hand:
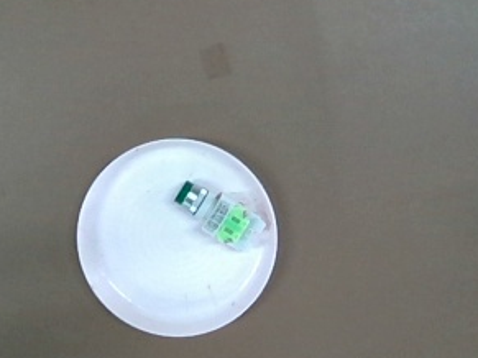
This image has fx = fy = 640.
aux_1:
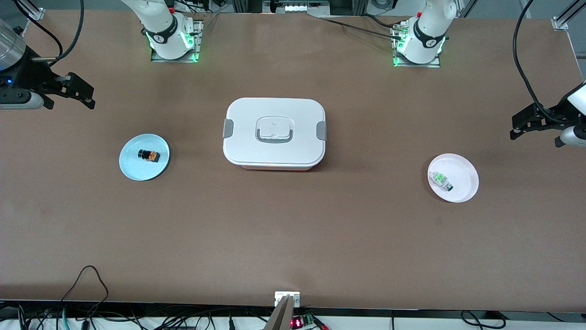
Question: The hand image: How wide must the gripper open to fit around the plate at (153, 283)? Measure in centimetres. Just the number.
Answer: 18.5

